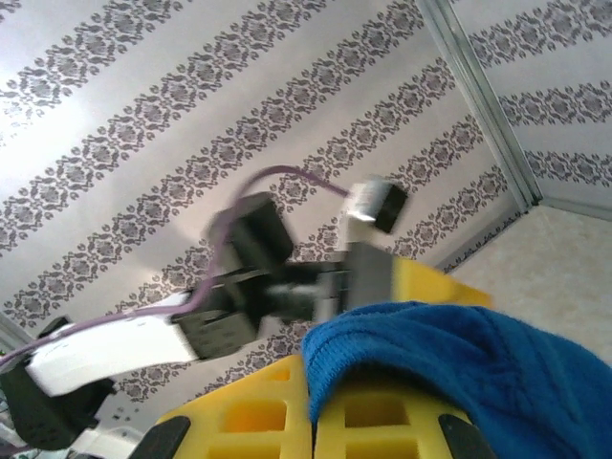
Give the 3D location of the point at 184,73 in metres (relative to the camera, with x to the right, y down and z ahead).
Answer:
(-0.217, -0.285, 0.665)

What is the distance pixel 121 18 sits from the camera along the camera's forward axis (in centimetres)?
62.5

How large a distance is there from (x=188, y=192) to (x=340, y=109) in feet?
1.106

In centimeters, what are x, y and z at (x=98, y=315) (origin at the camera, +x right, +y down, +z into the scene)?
(-41.9, 16.4, 75.1)

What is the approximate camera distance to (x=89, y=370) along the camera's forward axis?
1.295 ft

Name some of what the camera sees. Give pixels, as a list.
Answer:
- blue cloth (459, 368)

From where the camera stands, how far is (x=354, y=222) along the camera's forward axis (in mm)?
317

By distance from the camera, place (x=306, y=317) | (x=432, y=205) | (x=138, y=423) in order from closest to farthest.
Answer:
(x=306, y=317), (x=138, y=423), (x=432, y=205)

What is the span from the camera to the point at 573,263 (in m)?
0.624

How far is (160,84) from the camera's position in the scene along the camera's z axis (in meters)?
0.663

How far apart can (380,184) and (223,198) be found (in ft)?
1.574

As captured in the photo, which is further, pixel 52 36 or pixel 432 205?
pixel 432 205

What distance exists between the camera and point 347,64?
2.349ft

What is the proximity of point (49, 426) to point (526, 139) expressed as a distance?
90.6cm

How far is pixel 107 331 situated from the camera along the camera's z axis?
38.4 cm

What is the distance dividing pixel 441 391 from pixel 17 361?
468mm

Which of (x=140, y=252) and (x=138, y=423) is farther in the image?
(x=140, y=252)

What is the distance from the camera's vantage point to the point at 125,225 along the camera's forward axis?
71.6cm
